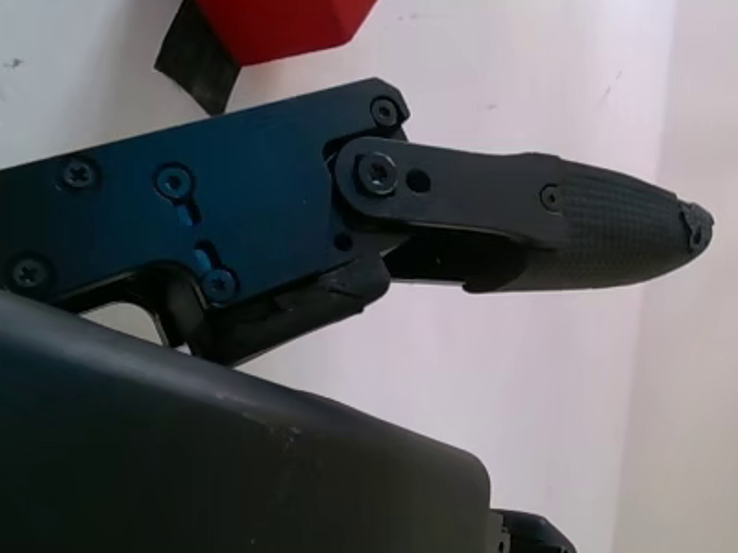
Please tell me the depth of the point at (185, 43) as seen from the camera.
1. 35.5 centimetres
2. 22.3 centimetres
3. 56.3 centimetres
2. 22.3 centimetres
Which is nearer to the camera, would you say: the point at (71, 211) or the point at (230, 6)?
1. the point at (230, 6)
2. the point at (71, 211)
2. the point at (71, 211)
the point at (640, 8) vs the point at (332, 178), which is further away
1. the point at (332, 178)
2. the point at (640, 8)
2. the point at (640, 8)
The point at (71, 211) to the point at (185, 43), how far?
1. 15.7 centimetres
2. 10.8 centimetres
1. 15.7 centimetres
Seen from the camera, which is farther off, the point at (156, 431) or the point at (698, 526)?
1. the point at (698, 526)
2. the point at (156, 431)
1. the point at (698, 526)
